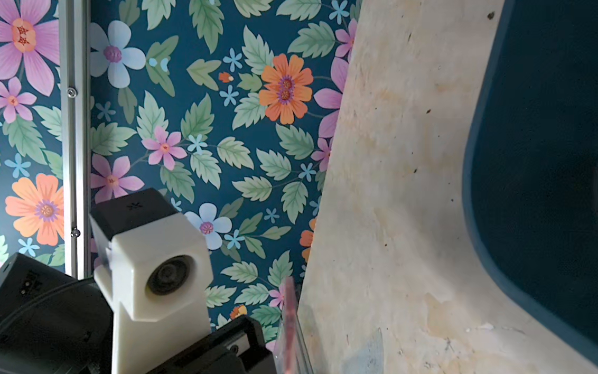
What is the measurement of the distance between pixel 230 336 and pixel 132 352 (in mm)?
50

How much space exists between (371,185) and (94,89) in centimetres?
44.0

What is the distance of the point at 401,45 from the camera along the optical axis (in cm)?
37.6

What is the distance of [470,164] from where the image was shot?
161 millimetres

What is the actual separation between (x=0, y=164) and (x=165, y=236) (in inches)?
23.67

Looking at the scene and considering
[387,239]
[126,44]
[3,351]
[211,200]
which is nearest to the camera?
[3,351]

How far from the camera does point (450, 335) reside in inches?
9.85

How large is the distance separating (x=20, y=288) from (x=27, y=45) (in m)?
0.480

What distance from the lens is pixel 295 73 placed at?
1.963 ft

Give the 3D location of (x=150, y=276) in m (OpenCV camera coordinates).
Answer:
(-0.051, 0.029, 0.118)

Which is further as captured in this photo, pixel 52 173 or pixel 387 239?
pixel 52 173

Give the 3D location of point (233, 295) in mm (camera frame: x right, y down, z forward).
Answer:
(-130, 203, 695)

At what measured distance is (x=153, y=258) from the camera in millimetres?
115

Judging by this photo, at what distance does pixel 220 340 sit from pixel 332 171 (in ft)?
1.241

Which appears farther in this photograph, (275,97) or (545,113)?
(275,97)

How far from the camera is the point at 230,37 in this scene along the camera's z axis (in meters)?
0.562

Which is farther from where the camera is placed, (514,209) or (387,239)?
(387,239)

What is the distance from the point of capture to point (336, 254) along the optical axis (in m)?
0.479

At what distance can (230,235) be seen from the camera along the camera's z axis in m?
0.656

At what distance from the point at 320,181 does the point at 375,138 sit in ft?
0.862

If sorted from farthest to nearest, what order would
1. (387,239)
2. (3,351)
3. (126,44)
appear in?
(126,44), (387,239), (3,351)

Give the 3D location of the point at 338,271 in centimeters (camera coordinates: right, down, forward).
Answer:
(5.2, 10.5, 46.6)

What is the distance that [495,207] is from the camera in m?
0.161
